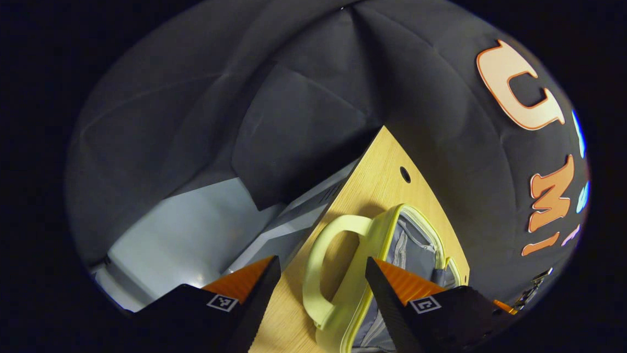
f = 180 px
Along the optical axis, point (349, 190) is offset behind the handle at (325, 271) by 11 cm.
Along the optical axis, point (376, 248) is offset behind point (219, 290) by 10 cm.
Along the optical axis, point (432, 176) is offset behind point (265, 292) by 48 cm.
